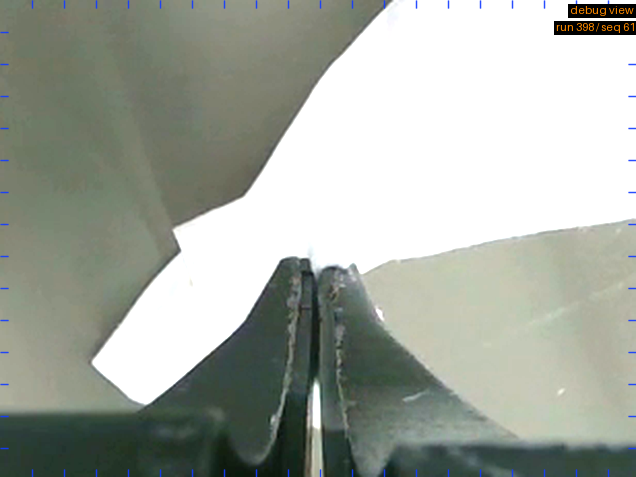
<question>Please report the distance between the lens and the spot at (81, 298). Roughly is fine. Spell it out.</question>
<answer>Fifteen inches.</answer>
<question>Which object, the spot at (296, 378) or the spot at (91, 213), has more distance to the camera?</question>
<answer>The spot at (91, 213).</answer>
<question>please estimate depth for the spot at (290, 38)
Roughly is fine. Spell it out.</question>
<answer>Fifteen inches.</answer>
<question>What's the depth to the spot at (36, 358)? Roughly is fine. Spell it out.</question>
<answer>Fifteen inches.</answer>
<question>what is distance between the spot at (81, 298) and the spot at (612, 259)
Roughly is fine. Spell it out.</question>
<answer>Eleven inches.</answer>
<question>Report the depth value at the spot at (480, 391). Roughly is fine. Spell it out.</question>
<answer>Seventeen inches.</answer>
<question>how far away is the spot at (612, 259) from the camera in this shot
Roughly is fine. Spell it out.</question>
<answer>Seventeen inches.</answer>
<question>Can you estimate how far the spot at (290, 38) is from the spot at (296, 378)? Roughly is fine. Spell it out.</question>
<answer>Twelve inches.</answer>
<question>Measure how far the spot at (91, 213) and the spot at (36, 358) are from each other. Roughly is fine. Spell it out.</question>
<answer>Three inches.</answer>
